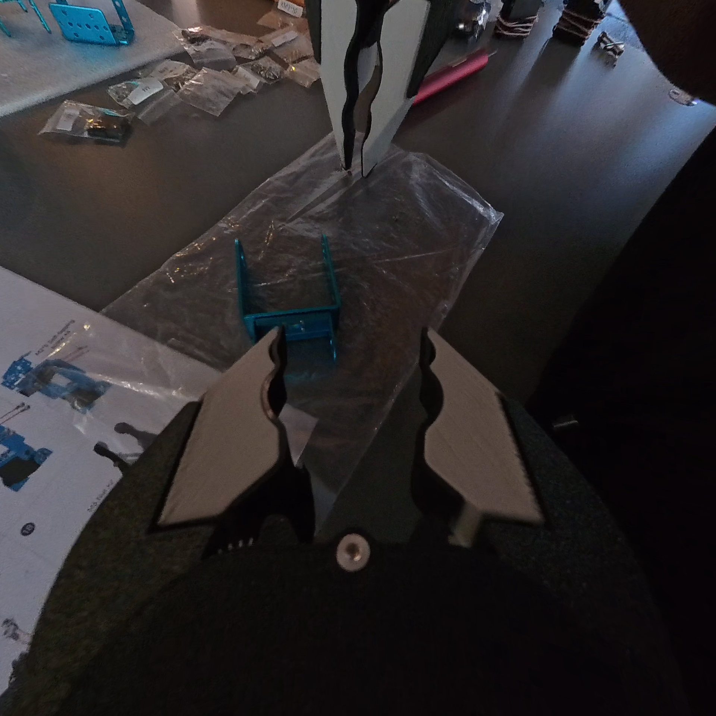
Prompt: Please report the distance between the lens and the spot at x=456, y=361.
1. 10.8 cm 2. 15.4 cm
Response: 1

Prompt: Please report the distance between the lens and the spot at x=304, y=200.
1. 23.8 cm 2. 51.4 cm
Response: 1

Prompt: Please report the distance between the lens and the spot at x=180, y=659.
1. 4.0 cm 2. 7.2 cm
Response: 1

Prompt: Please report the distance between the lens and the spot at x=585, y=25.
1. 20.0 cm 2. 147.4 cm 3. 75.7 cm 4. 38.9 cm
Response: 4

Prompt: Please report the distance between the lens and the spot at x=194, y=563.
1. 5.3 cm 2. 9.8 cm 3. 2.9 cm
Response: 1

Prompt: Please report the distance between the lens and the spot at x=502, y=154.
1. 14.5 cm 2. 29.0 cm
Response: 2

